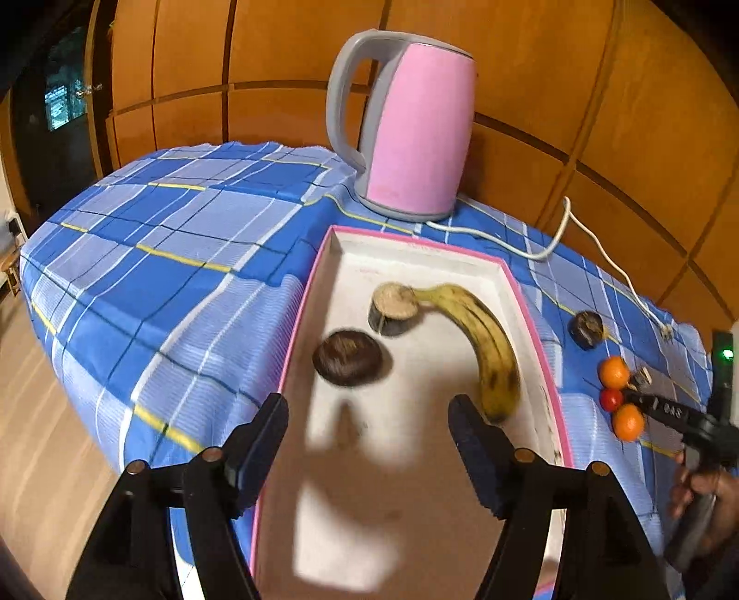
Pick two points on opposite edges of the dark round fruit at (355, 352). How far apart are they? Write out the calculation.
True size ~ 4.0 cm
Endpoints: (332, 384), (369, 334)
Apparent size = sqrt((369 - 332)**2 + (384 - 334)**2) = 62 px
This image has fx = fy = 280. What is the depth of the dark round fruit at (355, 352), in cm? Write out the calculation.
Depth = focal length * true size / apparent size = 280 * 4.0 / 62 = 18.1 cm
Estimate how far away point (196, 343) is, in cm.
18.5
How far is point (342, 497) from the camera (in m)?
0.136
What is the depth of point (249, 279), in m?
0.242
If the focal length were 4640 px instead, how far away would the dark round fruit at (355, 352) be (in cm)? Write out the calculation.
Depth = focal length * true size / apparent size = 4640 * 4.0 / 62 = 299.4 cm
